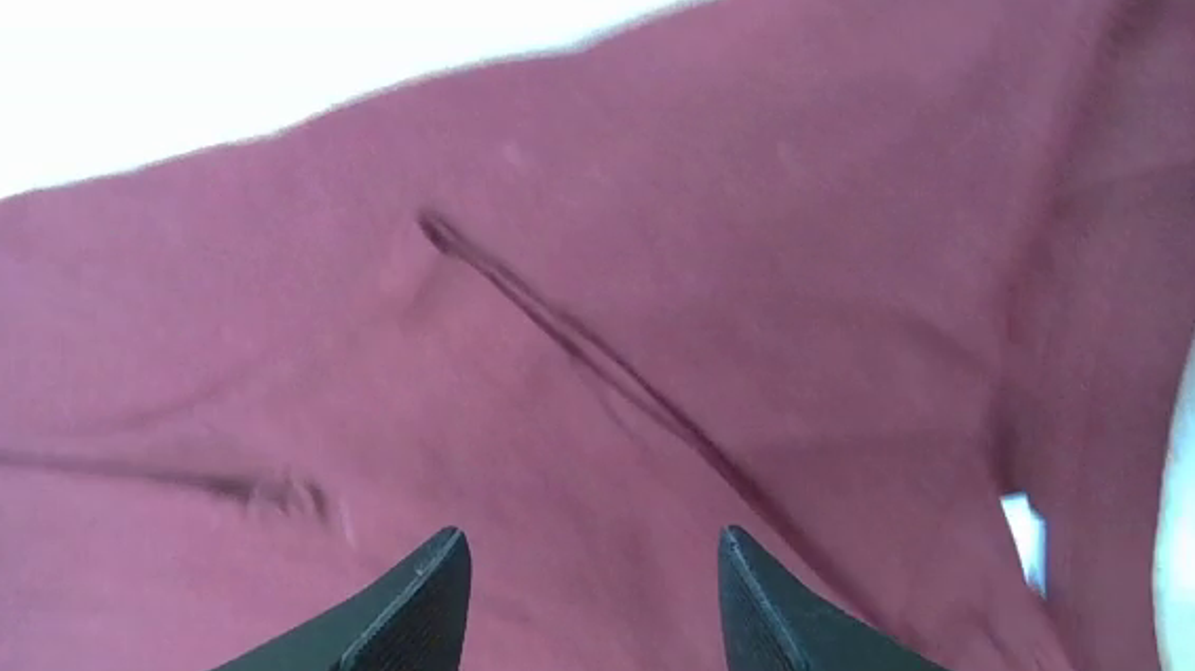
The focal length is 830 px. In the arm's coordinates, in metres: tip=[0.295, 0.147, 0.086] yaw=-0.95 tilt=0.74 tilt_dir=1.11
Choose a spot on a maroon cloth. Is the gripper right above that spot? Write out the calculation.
Maroon cloth: pixel (824, 262)
Where the gripper would land: (706, 455)
Error right in the picture ~ 0.027 m
Error up in the picture ~ 0.048 m
Picture right, in the arm's axes = (cos(yaw), sin(yaw)) = (cos(-0.95), sin(-0.95)) = (0.582, -0.813)
Picture up, in the arm's axes = (-sin(yaw), cos(yaw)) = (0.813, 0.582)
Move = error right * picture right + error up * picture up = 0.027 * (0.582, -0.813) + 0.048 * (0.813, 0.582) = (0.055, 0.006) m
New position = tip + move = (0.295, 0.147) + (0.055, 0.006) = (0.350, 0.153) m
Length of the move = sqrt(0.055**2 + 0.006**2) = 0.055 m
Lined up (within 0.02 m)? 0.055 >= 0.02, so no
